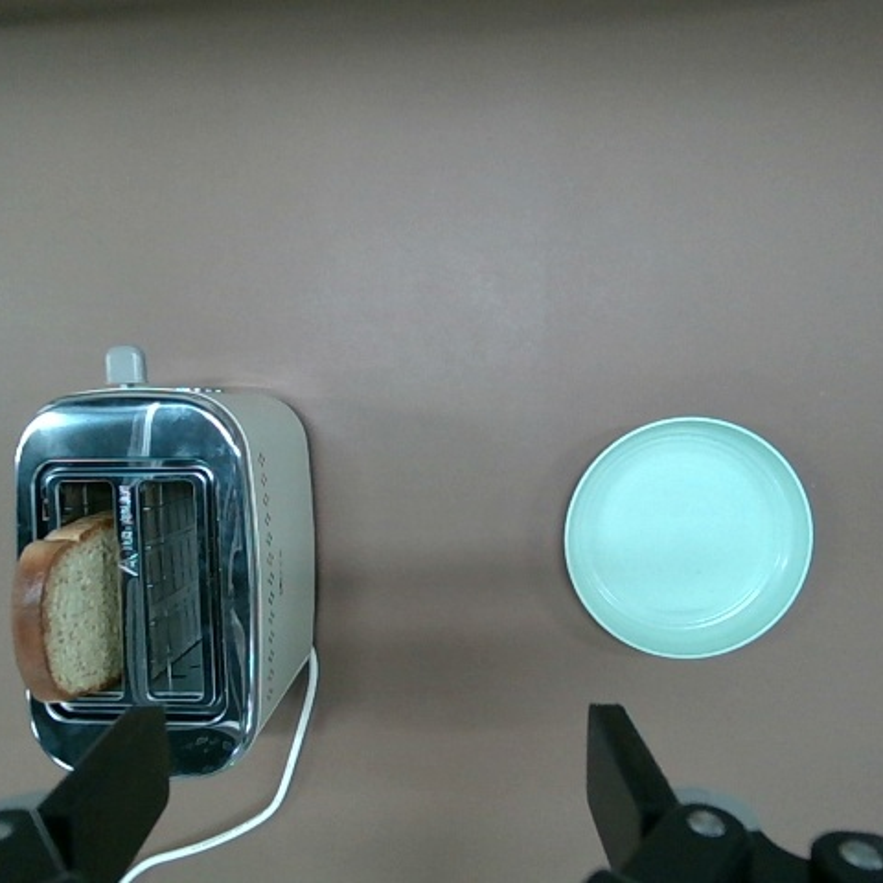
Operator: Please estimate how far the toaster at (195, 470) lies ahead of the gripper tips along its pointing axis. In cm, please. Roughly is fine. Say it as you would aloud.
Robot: twenty-seven centimetres
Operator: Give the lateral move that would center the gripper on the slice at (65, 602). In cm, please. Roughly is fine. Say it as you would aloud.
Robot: twenty centimetres to the left
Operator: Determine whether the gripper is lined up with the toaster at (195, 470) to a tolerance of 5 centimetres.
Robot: no
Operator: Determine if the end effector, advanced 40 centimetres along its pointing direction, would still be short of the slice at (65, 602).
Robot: no
